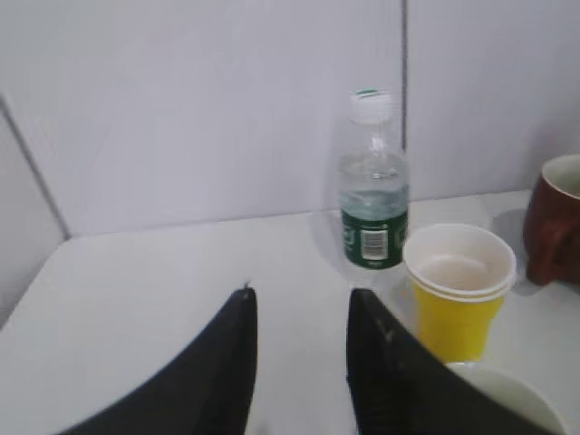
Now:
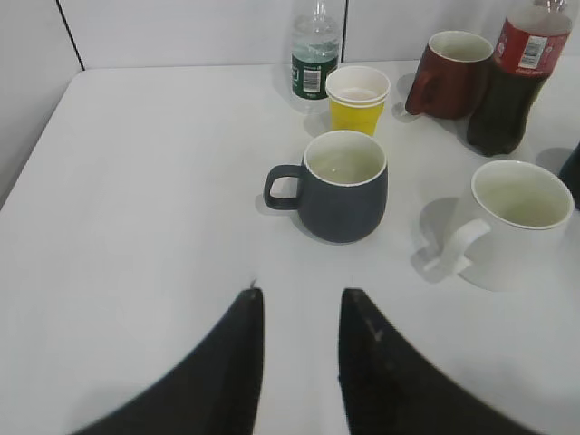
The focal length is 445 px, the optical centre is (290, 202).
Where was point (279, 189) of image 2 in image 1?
out of view
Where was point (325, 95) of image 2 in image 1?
[395, 261]
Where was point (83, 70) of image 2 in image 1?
[67, 239]
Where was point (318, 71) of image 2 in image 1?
[383, 230]
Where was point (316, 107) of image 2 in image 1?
[384, 278]
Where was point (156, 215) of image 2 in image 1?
out of view
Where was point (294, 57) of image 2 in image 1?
[345, 212]
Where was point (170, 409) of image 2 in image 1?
on the gripper
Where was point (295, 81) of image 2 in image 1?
[349, 244]
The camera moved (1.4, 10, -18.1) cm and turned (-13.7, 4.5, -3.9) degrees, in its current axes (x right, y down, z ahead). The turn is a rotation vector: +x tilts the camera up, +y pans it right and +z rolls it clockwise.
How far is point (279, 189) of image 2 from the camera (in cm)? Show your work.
In image 1: out of view, so can't triangulate
Depth ≈ 49.0 cm
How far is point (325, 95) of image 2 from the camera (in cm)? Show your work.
In image 1: (395, 261)
Lens distortion: small
Without the rotation = (395, 261) rotated by (13.7, -4.5, 3.9) degrees = (358, 160)
Shift in y = 160 - 95 = 65 px
Pixels from centre = 160 - 202 = -42 px
Depth = (focal length · move down - pixels from centre · move ahead) / shift = (445 · 10 - (-42) · (-18.1)) / 65 = (4450 - 760.2) / 65 = 3689.8 / 65 = 56.8 cm
